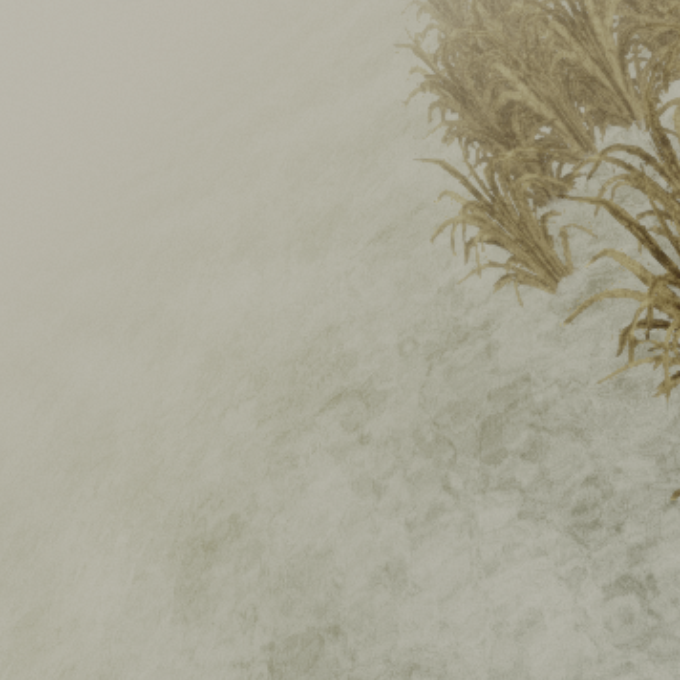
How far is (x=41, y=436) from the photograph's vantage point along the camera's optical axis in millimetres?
13984

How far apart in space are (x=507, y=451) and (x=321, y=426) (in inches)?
91.8

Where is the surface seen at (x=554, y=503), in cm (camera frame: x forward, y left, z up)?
(465, -145, -114)

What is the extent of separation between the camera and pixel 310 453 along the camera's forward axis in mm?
6778

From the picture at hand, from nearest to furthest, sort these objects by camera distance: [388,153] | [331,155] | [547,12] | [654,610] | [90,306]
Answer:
[654,610] → [547,12] → [388,153] → [331,155] → [90,306]

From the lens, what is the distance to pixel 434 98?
10.3 meters

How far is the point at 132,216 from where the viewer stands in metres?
23.1

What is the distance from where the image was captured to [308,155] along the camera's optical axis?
42.5ft

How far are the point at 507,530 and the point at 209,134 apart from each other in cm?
2052

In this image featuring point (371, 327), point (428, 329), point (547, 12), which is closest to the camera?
point (547, 12)

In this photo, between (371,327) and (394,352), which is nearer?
(394,352)

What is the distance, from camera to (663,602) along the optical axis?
12.7 feet

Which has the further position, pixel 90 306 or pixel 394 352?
pixel 90 306

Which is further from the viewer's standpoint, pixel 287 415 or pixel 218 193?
pixel 218 193

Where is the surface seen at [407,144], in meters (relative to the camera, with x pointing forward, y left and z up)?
(9.94, -0.99, 3.10)

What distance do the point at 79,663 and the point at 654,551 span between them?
6573 millimetres

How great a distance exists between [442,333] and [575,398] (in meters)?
1.75

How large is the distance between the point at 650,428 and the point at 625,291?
4.86 feet

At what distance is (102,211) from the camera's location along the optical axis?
29.8 metres

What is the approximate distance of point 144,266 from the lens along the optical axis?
17.1 metres

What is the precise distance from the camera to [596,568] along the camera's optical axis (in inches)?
166
